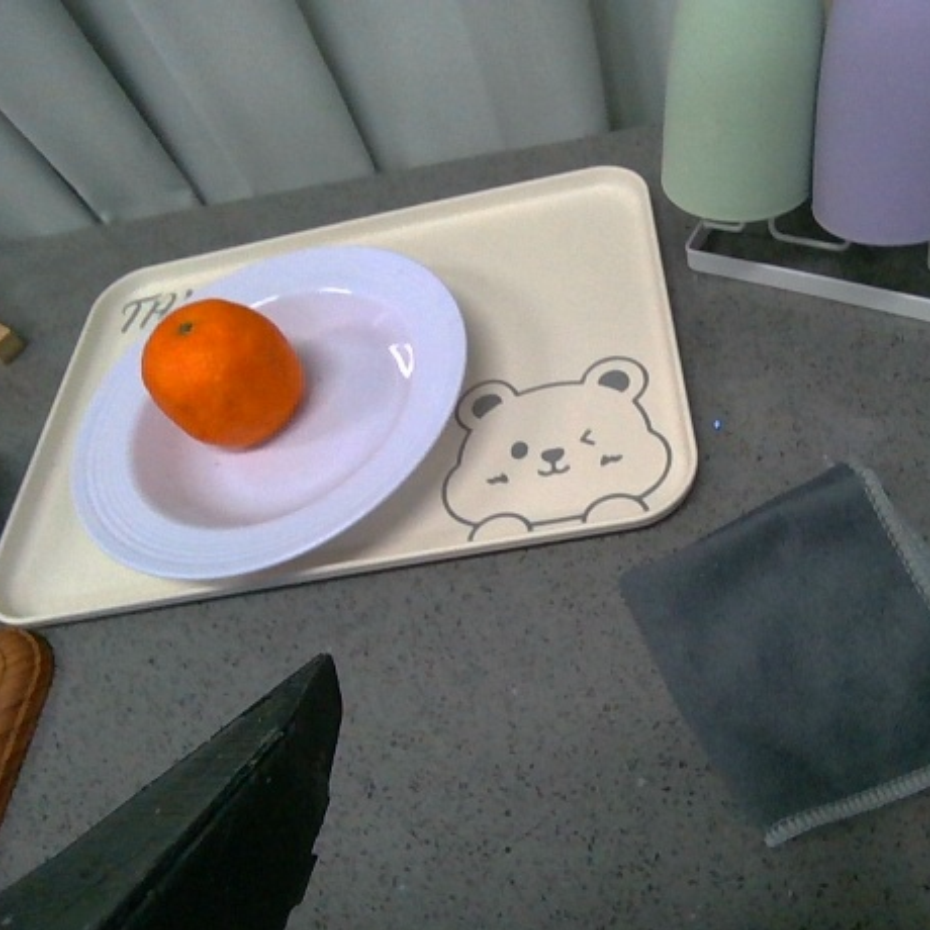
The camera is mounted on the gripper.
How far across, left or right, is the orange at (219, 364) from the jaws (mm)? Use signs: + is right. -194
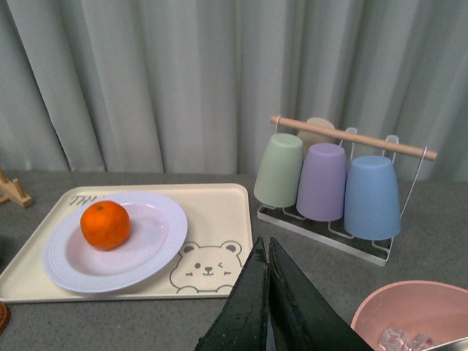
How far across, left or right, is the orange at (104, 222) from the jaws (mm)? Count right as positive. -210
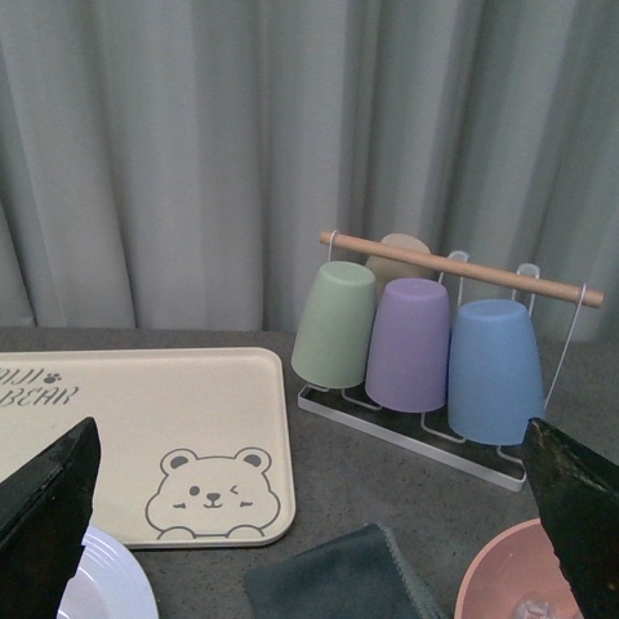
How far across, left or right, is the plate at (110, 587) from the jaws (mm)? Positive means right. -113
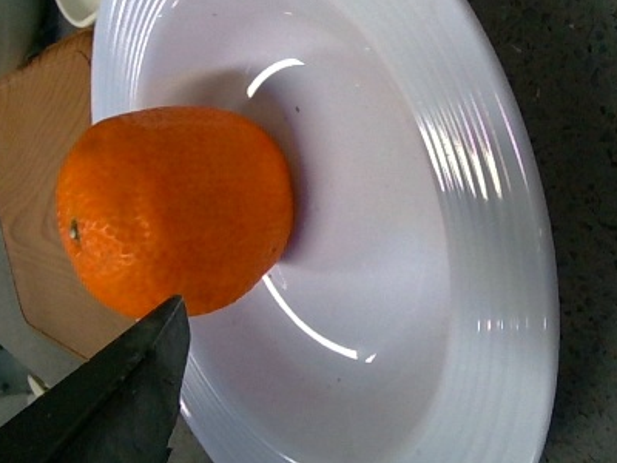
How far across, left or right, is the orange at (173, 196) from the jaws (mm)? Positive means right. -65
